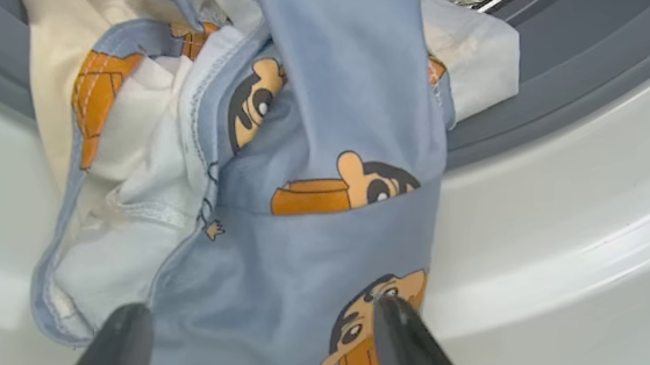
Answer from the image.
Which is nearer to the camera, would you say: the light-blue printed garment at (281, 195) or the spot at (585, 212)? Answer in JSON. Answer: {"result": "light-blue printed garment at (281, 195)"}
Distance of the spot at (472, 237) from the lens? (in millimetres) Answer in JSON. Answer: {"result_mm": 248}
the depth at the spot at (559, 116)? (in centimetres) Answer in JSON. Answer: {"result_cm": 21.5}
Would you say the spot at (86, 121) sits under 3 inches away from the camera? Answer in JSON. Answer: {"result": false}
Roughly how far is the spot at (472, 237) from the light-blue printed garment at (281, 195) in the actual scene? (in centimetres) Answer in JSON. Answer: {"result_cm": 11.3}
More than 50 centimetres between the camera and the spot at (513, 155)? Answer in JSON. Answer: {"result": false}
